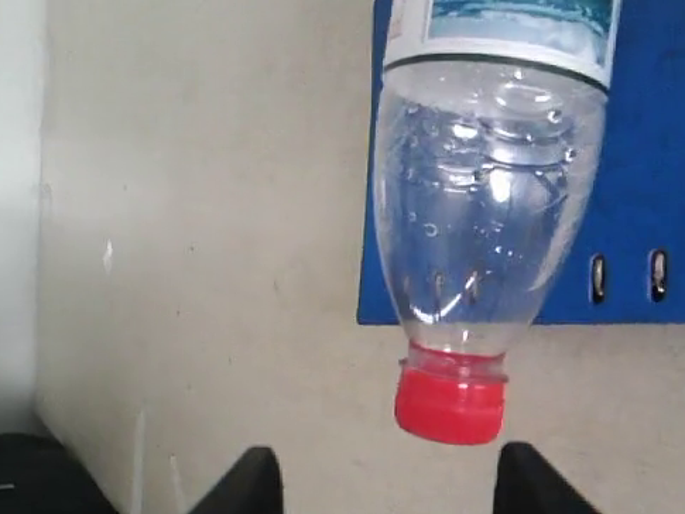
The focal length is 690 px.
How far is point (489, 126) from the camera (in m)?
0.175
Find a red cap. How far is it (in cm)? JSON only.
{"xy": [451, 410], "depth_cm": 17.9}
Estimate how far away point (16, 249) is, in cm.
87.0
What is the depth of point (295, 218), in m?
0.387
